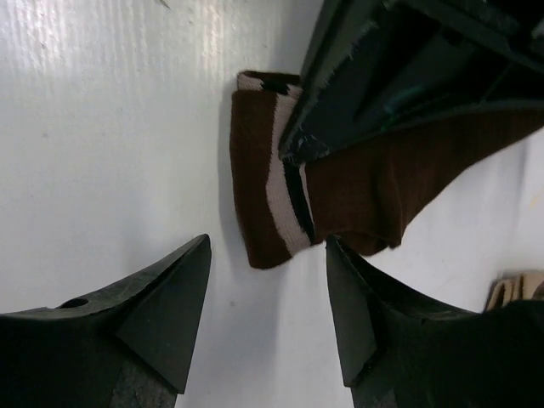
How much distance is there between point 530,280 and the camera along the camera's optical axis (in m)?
0.24

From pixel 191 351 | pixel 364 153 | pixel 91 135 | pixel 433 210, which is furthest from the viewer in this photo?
pixel 433 210

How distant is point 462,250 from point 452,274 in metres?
0.02

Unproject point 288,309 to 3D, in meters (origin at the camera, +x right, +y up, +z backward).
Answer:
(0.006, -0.062, -0.193)

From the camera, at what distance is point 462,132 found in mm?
201

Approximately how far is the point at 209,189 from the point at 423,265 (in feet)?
0.50

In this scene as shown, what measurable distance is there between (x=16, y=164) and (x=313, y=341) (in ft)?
0.58

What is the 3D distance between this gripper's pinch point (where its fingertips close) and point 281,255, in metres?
0.02

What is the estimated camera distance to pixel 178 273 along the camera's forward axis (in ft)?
0.34

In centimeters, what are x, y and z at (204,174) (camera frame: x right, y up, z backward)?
(-3.6, 1.3, -16.1)

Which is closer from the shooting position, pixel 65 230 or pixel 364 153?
pixel 65 230

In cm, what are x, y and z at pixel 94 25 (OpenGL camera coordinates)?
(-7.4, 7.2, -13.4)

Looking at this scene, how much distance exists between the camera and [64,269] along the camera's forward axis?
148mm

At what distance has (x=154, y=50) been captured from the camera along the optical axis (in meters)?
0.14

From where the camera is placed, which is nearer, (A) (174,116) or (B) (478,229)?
(A) (174,116)

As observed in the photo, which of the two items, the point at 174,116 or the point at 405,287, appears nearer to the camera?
the point at 405,287

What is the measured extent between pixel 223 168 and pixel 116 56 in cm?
6.6

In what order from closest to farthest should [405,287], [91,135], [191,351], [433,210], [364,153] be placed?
[405,287] → [191,351] → [91,135] → [364,153] → [433,210]

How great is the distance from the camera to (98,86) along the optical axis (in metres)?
0.14

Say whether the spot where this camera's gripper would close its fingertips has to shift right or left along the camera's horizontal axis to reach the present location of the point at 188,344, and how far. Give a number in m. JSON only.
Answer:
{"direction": "left", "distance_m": 0.026}

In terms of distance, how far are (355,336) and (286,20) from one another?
0.14m

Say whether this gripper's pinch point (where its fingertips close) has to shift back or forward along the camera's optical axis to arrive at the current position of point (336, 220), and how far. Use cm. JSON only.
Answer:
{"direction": "forward", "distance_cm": 3.7}

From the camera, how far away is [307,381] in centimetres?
20.8

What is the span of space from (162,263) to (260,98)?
3.06 inches

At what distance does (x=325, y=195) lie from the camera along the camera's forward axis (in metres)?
0.18

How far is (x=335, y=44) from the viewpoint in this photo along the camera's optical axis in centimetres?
12.1

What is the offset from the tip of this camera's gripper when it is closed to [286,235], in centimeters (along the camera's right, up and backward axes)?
(0.9, 0.3, -1.2)
